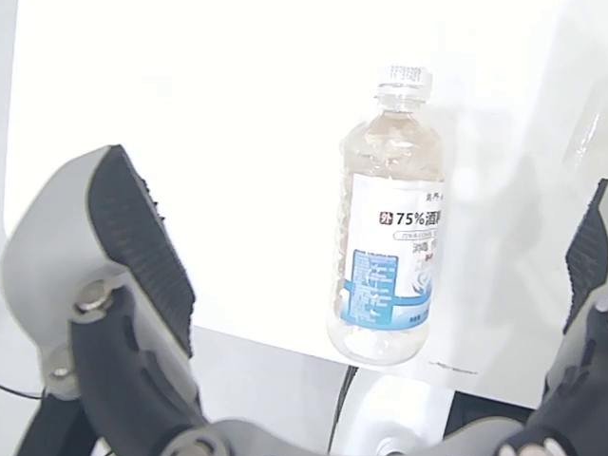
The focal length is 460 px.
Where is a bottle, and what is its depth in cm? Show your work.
Pixel: (390, 208)
Opposite edges: (377, 365), (401, 66)
Size in pixels = sqrt((401 - 377)^2 + (365 - 66)^2) = 300 px
Real size: about 18.1 cm
Depth = focal length * real size / size in pixels = 460 * 18.1 / 300 = 27.8 cm
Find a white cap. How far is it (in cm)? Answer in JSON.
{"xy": [408, 83], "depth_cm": 26.1}
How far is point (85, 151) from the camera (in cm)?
33.0
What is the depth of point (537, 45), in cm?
29.3
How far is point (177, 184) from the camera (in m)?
0.329
